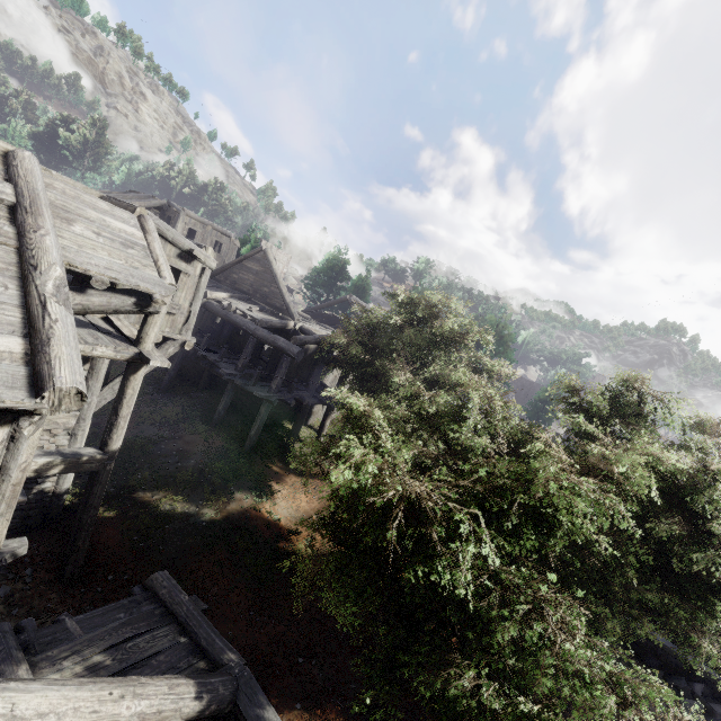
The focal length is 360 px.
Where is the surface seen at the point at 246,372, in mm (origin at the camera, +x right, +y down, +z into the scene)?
(-5432, 562, 17125)

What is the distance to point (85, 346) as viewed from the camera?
719cm

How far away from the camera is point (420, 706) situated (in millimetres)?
8305

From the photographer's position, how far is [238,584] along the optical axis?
10430mm

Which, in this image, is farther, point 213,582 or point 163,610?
point 213,582

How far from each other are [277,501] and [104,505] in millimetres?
5701

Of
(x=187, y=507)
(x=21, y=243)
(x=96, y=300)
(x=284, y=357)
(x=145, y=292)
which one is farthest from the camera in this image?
(x=284, y=357)

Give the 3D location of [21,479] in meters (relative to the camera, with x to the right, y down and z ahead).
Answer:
(-5.05, 1.77, 5.38)

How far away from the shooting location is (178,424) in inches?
633

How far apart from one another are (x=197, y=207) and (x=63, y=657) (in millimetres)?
85432

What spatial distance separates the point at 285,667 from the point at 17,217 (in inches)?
429

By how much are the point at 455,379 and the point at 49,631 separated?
36.4 ft

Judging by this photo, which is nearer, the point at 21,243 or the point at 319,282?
the point at 21,243

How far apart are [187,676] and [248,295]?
61.5 ft

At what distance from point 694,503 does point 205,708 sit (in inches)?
328

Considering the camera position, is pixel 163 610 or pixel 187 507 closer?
pixel 163 610

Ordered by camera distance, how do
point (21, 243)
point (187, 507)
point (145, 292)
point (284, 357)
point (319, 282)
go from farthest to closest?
point (319, 282)
point (284, 357)
point (187, 507)
point (145, 292)
point (21, 243)

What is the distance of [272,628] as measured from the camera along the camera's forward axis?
31.0 ft

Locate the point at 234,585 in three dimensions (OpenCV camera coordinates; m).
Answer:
(-3.61, 6.46, 10.36)

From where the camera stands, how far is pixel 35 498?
9945 mm

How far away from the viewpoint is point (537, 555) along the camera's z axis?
6.10 m

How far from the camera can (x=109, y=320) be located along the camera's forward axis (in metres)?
9.46

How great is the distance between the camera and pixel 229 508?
12695 millimetres
